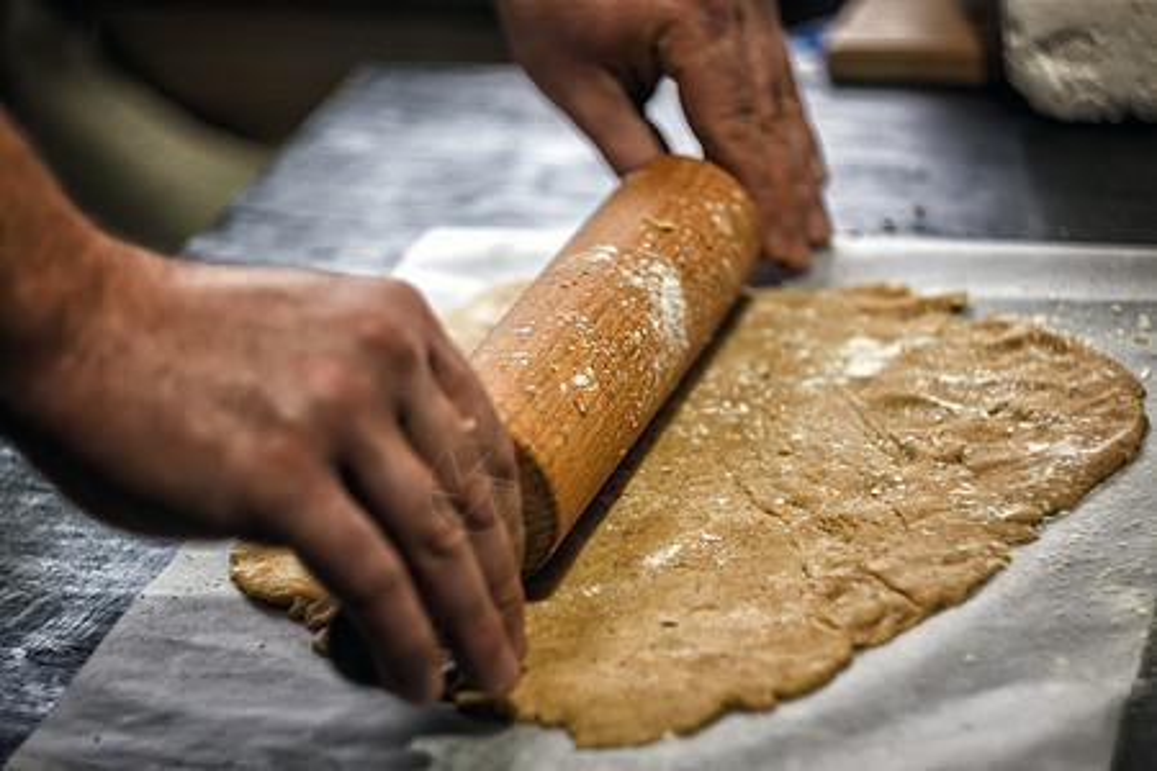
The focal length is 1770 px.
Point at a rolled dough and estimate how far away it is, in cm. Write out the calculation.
Location: (803, 502)
Edge pixels: (302, 610), (1096, 355)
Apparent span = sqrt((1096 - 302)**2 + (610 - 355)**2) = 834 px
Actual span ~ 31.0 cm
Distance = focal length * actual span / apparent span = 1770 * 31.0 / 834 = 65.8 cm
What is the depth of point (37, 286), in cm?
53.1
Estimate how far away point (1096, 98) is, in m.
0.935
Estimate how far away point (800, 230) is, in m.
0.833
